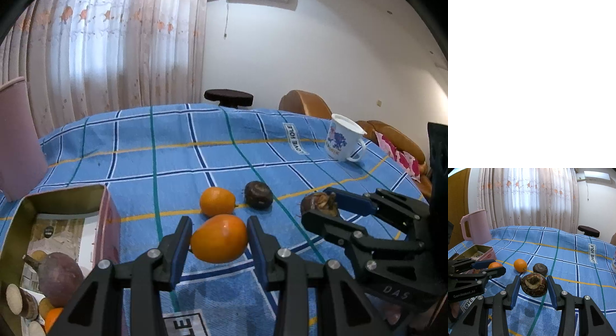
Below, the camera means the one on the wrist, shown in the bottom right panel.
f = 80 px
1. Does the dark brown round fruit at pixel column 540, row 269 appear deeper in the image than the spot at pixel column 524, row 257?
No.
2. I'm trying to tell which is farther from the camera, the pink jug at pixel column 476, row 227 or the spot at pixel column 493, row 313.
The pink jug at pixel column 476, row 227.
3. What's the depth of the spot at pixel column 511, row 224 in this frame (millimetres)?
1081 millimetres.
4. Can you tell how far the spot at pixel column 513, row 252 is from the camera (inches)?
12 inches.
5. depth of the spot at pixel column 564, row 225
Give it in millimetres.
1804 millimetres.
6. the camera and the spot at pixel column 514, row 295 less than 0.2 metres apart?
Yes.
